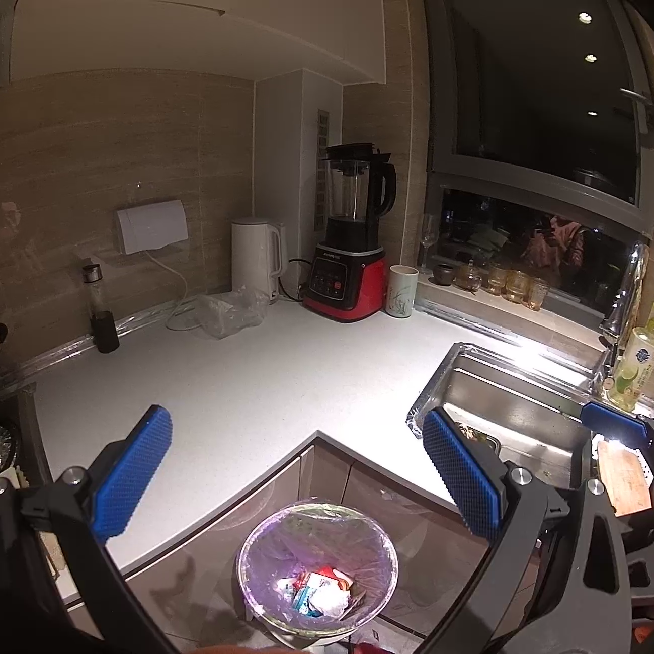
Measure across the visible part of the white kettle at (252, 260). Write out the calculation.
Real size ≈ 16.7 cm
Endpoints: (231, 260), (287, 260)
Apparent size = 287 - 231 = 56 px
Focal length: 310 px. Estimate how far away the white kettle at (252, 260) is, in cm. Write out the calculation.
Distance from the camera = focal length · real size / apparent size = 310 · 16.7 / 56 = 92.4 cm
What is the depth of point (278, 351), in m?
0.715
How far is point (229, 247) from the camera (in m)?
0.965
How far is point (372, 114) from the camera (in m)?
0.781
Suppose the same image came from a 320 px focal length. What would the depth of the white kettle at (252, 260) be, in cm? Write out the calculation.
Distance from the camera = focal length · real size / apparent size = 320 · 16.7 / 56 = 95.4 cm
